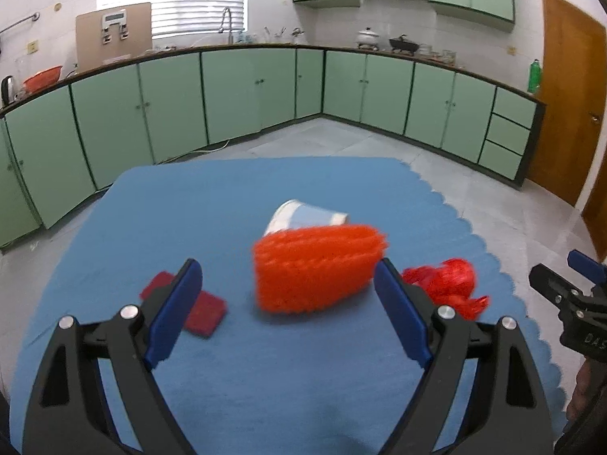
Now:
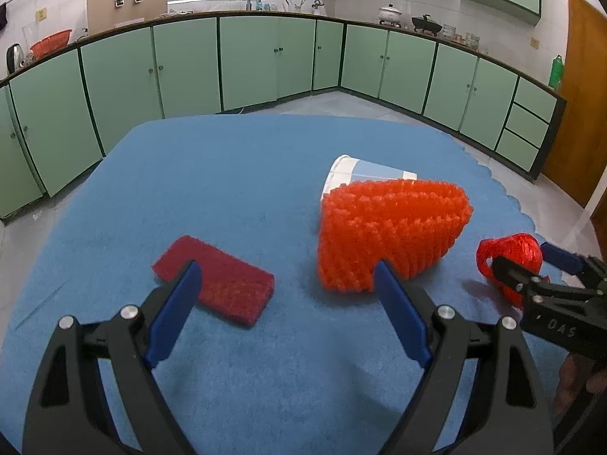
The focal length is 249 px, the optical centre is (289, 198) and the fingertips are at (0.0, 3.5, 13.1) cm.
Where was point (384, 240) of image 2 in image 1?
[299, 276]
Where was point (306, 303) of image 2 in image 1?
[251, 321]
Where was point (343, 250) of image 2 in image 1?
[267, 282]
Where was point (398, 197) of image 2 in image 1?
[309, 241]
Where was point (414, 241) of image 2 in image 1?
[325, 277]
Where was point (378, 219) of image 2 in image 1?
[290, 260]
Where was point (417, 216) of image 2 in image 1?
[324, 257]
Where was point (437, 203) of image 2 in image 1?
[343, 245]
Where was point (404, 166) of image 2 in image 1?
[340, 208]
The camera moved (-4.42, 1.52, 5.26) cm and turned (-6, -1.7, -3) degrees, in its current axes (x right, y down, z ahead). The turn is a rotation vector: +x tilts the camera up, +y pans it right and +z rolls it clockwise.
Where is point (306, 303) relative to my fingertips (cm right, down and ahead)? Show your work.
In image 1: (251, 321)
Lens distortion: too large to triangulate
Depth ~ 15.4 cm
Right of the camera ~ 1.1 cm
Down from the camera ~ 6.9 cm
From the fingertips = (right, down, depth) - fingertips = (1.1, 6.9, 15.4) - (0.0, 3.5, 13.1) = (1.1, 3.4, 2.3) cm
Is that point where the fingertips would close? no
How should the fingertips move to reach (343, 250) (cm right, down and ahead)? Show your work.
In image 1: (267, 282)
Lens distortion: small
Without the rotation = (267, 282) rotated by (6, 1.7, 3) degrees = (271, 253)
Shift in x = 271 - 343 = -72 px
Pixels from centre = 271 - 289 = -18 px
Depth = (focal length * move right - pixels from centre * move ahead) / shift = (249 * (-4.42) - (-18) * 5.26) / (-72) = (-1100.58 - (-94.68)) / (-72) = -1005.9 / (-72) = 14.0 cm
Right of the camera ~ 3.2 cm
Down from the camera ~ 3.0 cm
From the fingertips = (right, down, depth) - fingertips = (3.2, 3.0, 14.0) - (0.0, 3.5, 13.1) = (3.2, -0.5, 0.9) cm
Is that point where the fingertips would close? maybe
